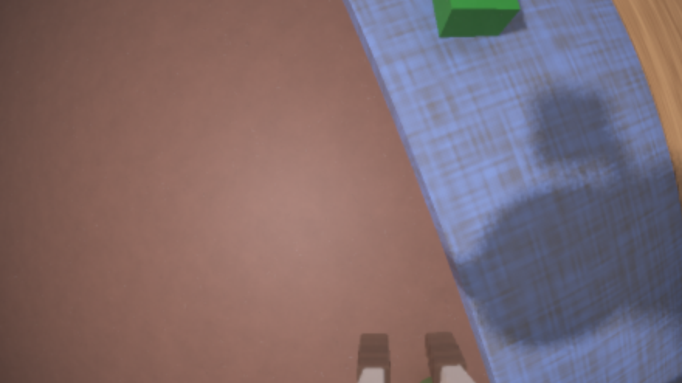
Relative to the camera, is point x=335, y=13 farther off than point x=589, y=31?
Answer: Yep.
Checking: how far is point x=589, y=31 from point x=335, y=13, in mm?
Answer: 713 mm.
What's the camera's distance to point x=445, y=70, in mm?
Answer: 158 mm.
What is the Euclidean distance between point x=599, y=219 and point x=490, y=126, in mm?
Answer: 78 mm.
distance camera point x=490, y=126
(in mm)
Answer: 156 mm.
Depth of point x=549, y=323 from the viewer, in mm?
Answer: 154 mm.
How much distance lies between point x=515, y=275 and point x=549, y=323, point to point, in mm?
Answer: 36 mm.
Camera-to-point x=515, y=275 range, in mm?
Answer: 156 mm.
